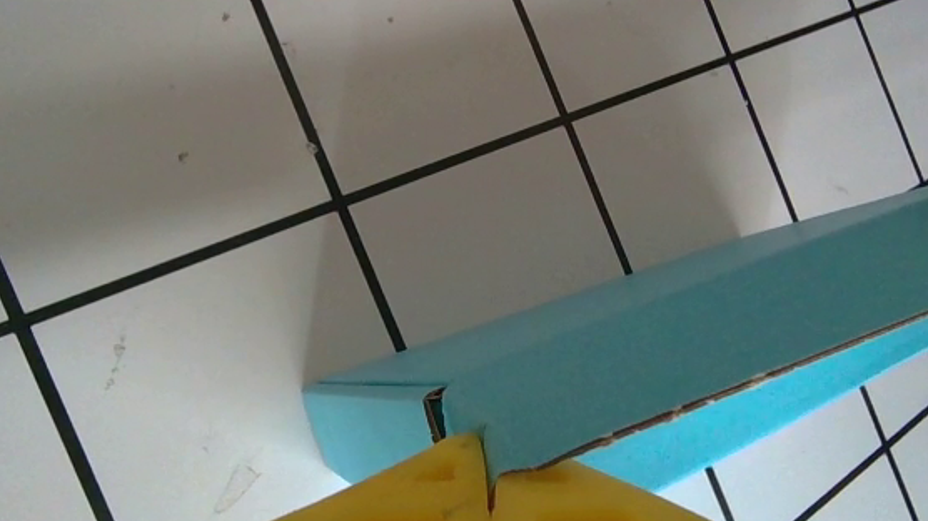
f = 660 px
Question: For the fingertips to meet the paper box at (668, 366), what sideways, vertical and forward/back shift is required?
Answer: Estimate: 2.9 centimeters right, 0.9 centimeters up and 1.2 centimeters forward.

